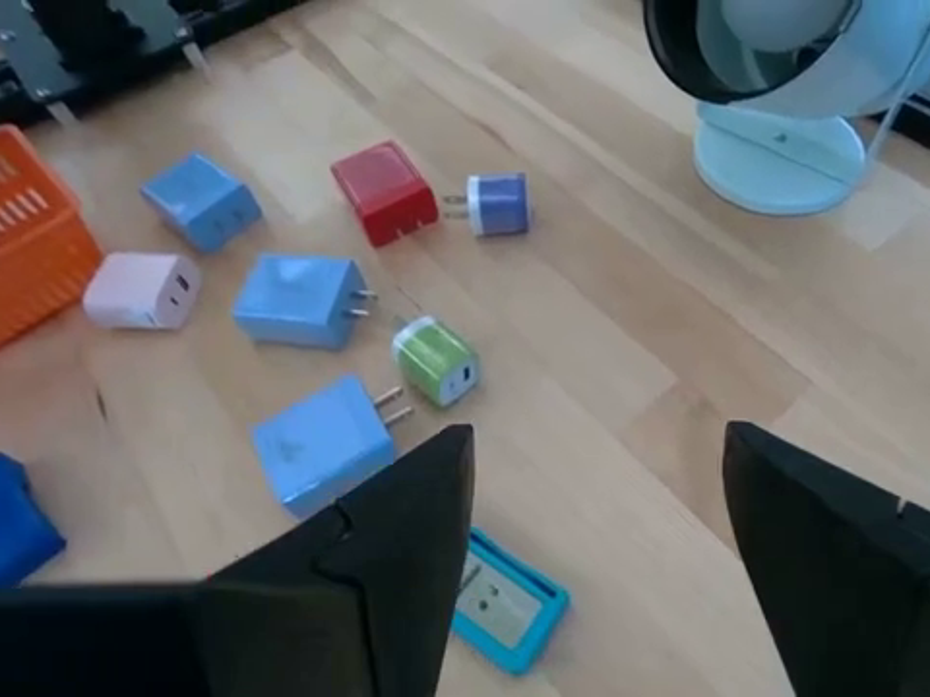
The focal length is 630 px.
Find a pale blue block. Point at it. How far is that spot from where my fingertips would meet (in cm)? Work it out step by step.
Where the fingertips would meet: pixel (606, 451), depth ≈ 10.9 cm
Pale blue block: pixel (297, 301), depth ≈ 33.4 cm
Forward = object depth − fingertip depth = 33.4 − 10.9 = 22.5 cm
Right of the fingertips ≈ -14.2 cm
Down from the fingertips ≈ -4.1 cm
Total distance = √(forward² + right² + down²) = √(22.5² + (-14.2)² + (-4.1)²) = 26.9 cm
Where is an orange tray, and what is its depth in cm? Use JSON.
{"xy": [12, 244], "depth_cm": 32.9}
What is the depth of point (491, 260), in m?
0.375
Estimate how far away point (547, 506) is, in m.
0.290
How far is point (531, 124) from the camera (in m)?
0.441
